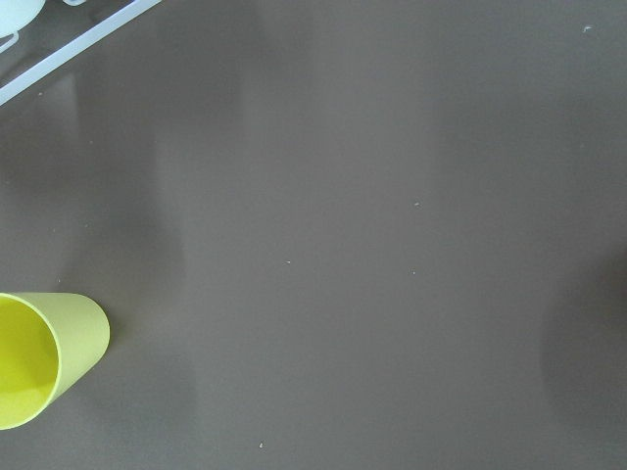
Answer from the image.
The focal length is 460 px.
Question: depth of pixel (501, 320)
Answer: 325 millimetres

Question: Tell me the distance from the viewpoint to pixel (158, 221).
Answer: 328 millimetres

Question: Compute the depth of pixel (134, 242) in camera coordinates.
Answer: 328 millimetres

